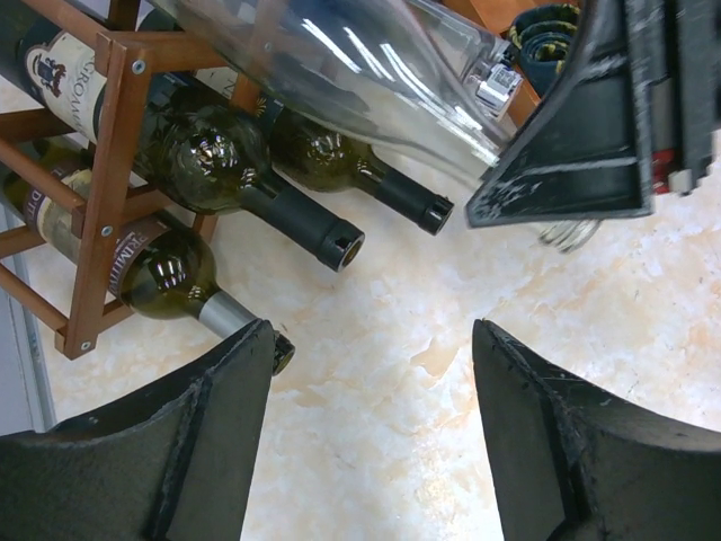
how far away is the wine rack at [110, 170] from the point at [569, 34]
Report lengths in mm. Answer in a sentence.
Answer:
I get 417mm.
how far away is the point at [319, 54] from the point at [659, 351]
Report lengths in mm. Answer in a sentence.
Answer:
I get 373mm.
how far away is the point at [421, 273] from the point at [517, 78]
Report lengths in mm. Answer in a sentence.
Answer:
I get 186mm.
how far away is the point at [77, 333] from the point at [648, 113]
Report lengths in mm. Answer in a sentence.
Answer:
I get 362mm.
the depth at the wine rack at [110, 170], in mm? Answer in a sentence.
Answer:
It's 273mm away.
